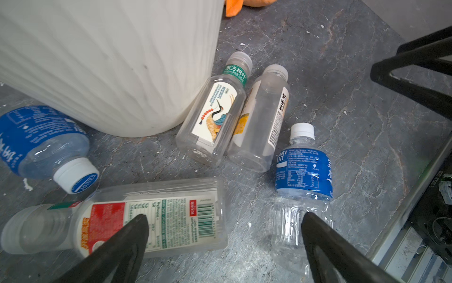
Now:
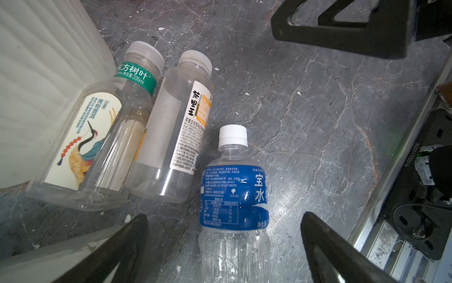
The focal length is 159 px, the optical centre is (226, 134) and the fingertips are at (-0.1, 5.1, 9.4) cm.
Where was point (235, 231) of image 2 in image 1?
[314, 193]
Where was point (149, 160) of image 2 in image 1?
[253, 134]
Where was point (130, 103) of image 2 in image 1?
[241, 93]
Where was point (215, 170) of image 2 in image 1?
[299, 151]
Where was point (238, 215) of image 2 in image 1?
[318, 182]
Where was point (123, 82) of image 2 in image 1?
[234, 78]
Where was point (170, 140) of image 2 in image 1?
[267, 123]
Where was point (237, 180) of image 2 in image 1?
[317, 159]
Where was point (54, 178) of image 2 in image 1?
[197, 131]
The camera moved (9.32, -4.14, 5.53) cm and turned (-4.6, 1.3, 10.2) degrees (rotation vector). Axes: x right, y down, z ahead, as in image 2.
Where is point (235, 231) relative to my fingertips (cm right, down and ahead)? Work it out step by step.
Same point in image 1: (314, 193)
Lens distortion: small
Corrected for the turn = (314, 193) rotated by (4.6, -1.3, -10.2) degrees = (315, 163)
Parallax in x = 315 - 235 = 80 px
Pixels from centre = 315 - 226 = 89 px
Depth = (focal length × move right - pixels from centre × move ahead) / parallax = (159 × 9.32 - 89 × 5.53) / 80 = (1481.88 - 492.17) / 80 = 989.71 / 80 = 12.4 cm
Right of the camera ≈ 0.7 cm
Down from the camera ≈ 7.2 cm
Offset = (right, down, depth) - fingertips = (0.7, 7.2, 12.4) - (-0.1, 5.1, 9.4) = (0.8, 2.1, 3.0) cm
Between the fingers? no
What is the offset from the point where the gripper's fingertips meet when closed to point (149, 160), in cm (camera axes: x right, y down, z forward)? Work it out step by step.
Same point in image 1: (253, 134)
Lens distortion: small
Corrected for the turn = (253, 134) rotated by (4.6, -1.3, -10.2) degrees = (248, 117)
Parallax in x = 248 - 149 = 99 px
Pixels from centre = 248 - 226 = 22 px
Depth = (focal length × move right - pixels from centre × move ahead) / parallax = (159 × 9.32 - 22 × 5.53) / 99 = (1481.88 - 121.66) / 99 = 1360.22 / 99 = 13.7 cm
Right of the camera ≈ -6.7 cm
Down from the camera ≈ 2.1 cm
Offset = (right, down, depth) - fingertips = (-6.7, 2.1, 13.7) - (-0.1, 5.1, 9.4) = (-6.6, -3.0, 4.3) cm
Between the fingers? no
